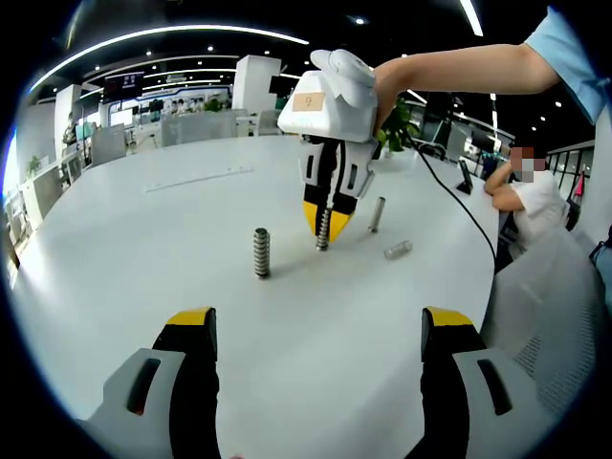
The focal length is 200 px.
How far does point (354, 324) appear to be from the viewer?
17.0 centimetres

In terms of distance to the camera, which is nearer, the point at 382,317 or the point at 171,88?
the point at 382,317

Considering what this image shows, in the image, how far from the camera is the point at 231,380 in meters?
0.11

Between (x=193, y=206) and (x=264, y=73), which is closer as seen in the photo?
(x=193, y=206)

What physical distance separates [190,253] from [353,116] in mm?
234

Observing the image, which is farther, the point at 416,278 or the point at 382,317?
the point at 416,278

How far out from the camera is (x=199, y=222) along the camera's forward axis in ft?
0.91

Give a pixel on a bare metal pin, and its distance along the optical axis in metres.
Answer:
(377, 213), 0.303 metres

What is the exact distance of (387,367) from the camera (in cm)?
13.1

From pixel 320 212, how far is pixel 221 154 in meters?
0.57

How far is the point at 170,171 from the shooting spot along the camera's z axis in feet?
1.51

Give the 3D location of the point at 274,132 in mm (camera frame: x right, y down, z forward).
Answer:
(-651, -1474, 3029)

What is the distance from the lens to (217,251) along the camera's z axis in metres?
0.23

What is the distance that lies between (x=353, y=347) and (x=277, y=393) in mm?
75

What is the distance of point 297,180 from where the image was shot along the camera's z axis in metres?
0.48

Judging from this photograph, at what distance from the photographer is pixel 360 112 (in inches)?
5.57

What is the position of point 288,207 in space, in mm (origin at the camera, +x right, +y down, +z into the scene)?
(-46, -26, 350)

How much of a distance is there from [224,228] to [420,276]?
0.28 m

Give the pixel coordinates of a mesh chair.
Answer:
[556, 316]
